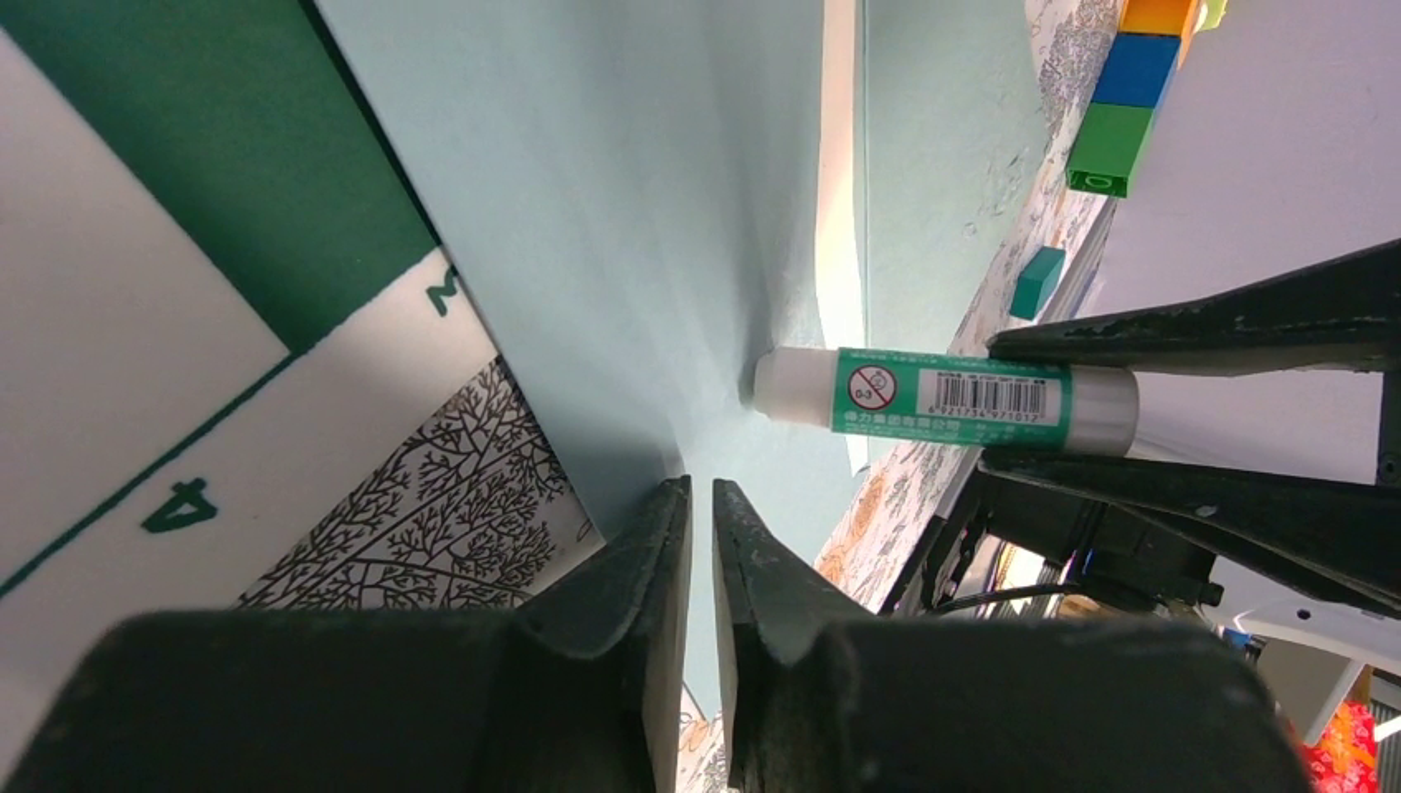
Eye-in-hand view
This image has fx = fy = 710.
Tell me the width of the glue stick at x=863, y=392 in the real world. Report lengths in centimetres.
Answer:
1.8 cm
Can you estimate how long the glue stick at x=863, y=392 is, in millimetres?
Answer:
77 mm
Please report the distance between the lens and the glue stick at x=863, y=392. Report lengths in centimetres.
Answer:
15.1 cm
